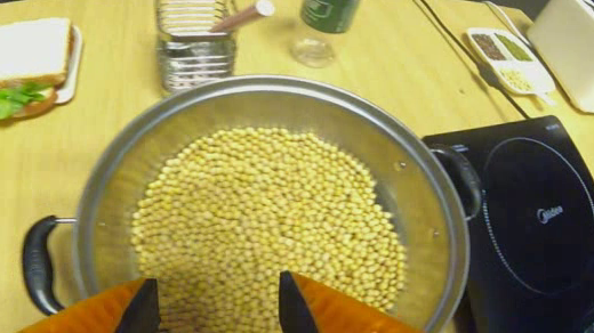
Let me know the depth of the spot at [219, 122]. Give it in cm. Reply in plain English.
Around 31.8 cm.
Give the 3D distance separating the spot at [9, 30] and the spot at [219, 122]. Give it in cm. Reply in plain English.
Looks like 29.7 cm.
Say whether the spot at [112, 164] sits closer to the lens than the spot at [494, 259] does. (Y/N)
Y
Can you tell how far the spot at [354, 47] is from the camera? Give it in cm. Reply in plain English.
About 46.9 cm.
Find the depth of the spot at [9, 30]. Give it in cm. Reply in plain English.
The camera is 30.3 cm from the spot at [9, 30].
